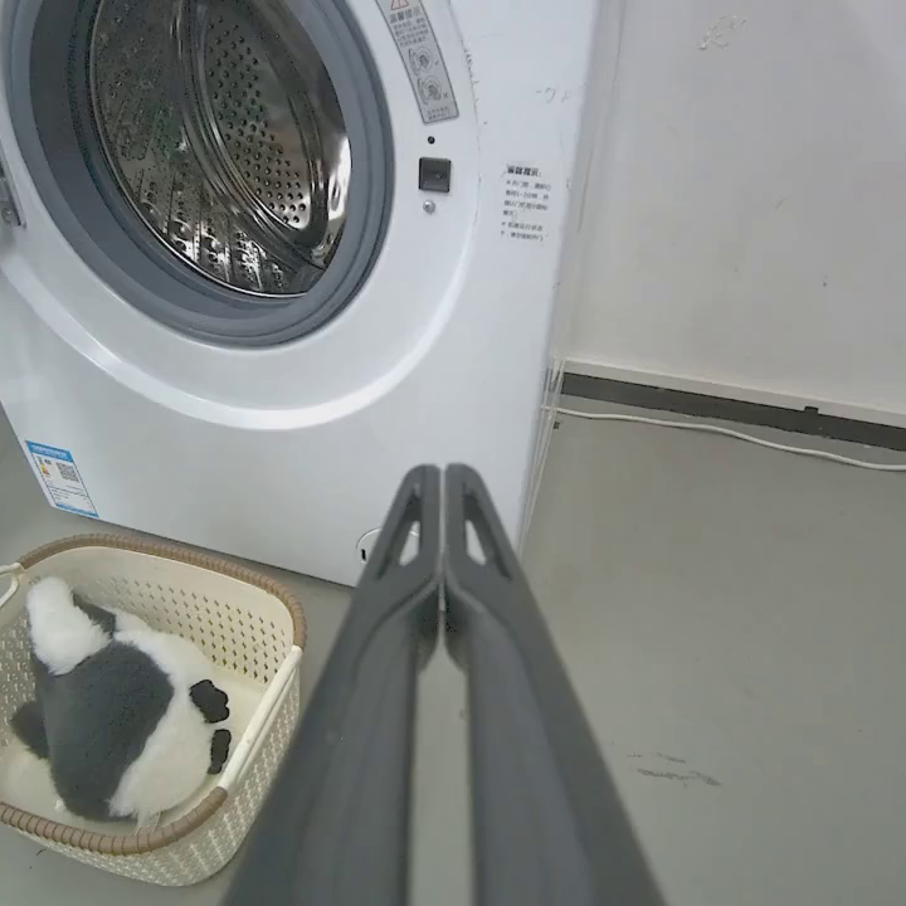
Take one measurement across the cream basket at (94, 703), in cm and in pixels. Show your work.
Real span ≈ 25.5 cm
Edges: (36, 839), (162, 546)
Apparent span = sqrt((162 - 36)^2 + (839 - 546)^2) = 319 px
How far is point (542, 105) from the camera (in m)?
0.37
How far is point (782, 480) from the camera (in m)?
0.93
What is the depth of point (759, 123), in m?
0.79
